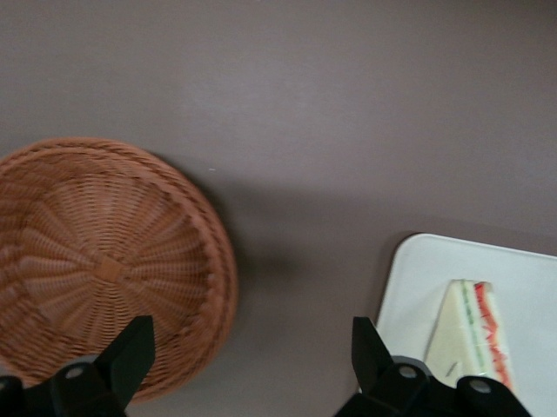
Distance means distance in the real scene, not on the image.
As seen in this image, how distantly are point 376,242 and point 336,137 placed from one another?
0.13 metres

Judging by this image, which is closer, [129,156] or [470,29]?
[129,156]

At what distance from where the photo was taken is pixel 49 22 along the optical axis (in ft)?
1.15

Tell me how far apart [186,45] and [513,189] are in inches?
15.75

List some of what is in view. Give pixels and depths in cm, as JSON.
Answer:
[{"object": "tray", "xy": [531, 282], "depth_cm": 40.9}]

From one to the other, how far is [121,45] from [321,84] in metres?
0.22

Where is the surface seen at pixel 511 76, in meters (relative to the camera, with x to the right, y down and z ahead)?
(0.250, -0.149, 0.365)

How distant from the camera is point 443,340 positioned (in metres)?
0.40

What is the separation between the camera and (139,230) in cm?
37.8

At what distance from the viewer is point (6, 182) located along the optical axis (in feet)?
1.09

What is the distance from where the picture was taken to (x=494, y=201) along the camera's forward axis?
0.39 m

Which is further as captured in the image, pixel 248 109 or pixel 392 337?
pixel 392 337

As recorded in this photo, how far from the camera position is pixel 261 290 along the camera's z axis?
16.04 inches

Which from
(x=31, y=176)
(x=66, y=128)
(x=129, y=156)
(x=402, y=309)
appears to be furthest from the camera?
(x=402, y=309)

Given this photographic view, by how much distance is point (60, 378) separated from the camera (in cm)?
10.1

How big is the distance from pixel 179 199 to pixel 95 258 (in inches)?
5.72

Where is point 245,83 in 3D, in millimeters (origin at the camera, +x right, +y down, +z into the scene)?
(-38, -140, 363)

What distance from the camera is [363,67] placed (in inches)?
14.22
